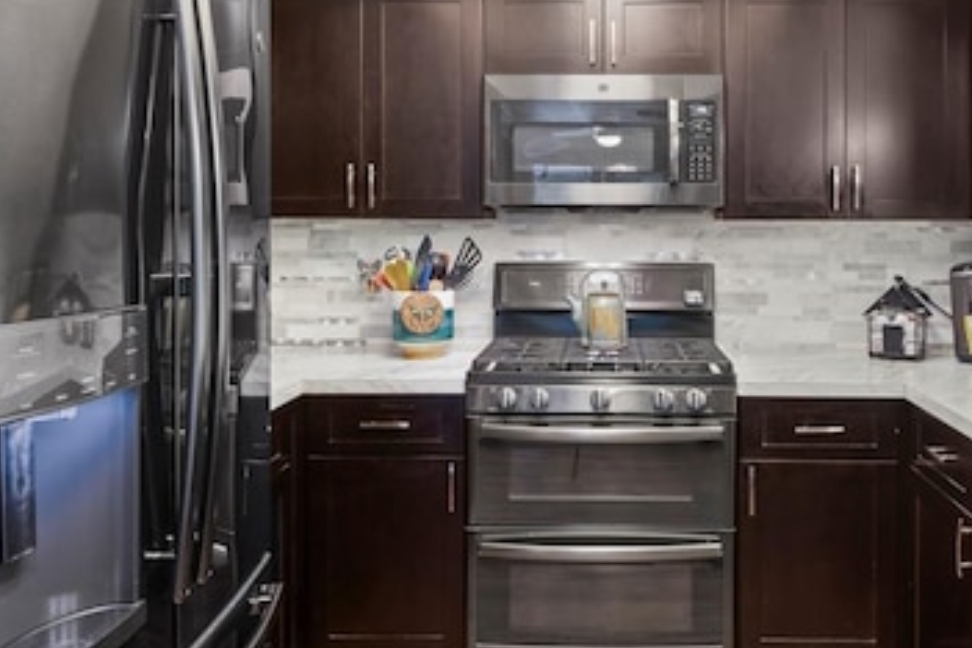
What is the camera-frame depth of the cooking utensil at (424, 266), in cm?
327.2
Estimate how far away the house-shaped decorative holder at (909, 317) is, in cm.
314.6
